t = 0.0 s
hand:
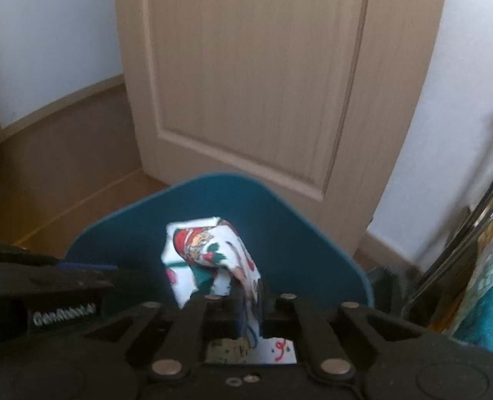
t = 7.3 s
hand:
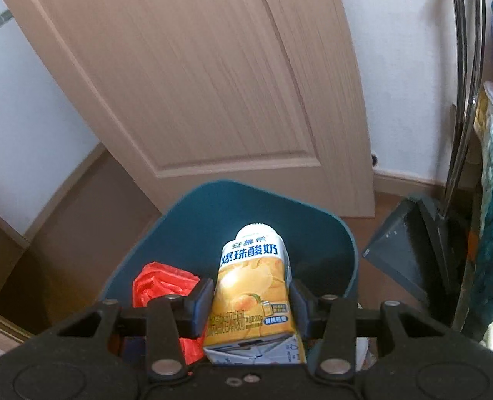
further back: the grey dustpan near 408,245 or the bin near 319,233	The grey dustpan.
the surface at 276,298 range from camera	11.9 cm.
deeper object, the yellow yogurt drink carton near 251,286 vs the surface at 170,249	The surface at 170,249.
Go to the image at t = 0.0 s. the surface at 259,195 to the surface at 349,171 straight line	33.1 cm.
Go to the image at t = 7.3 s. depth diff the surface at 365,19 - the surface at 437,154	-15.5 cm.
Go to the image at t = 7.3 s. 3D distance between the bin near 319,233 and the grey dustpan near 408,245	47.2 cm.
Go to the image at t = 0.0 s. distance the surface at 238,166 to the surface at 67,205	64.9 cm.
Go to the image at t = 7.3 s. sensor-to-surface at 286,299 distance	11.9 cm.
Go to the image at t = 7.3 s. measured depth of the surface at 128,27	49.5 cm.
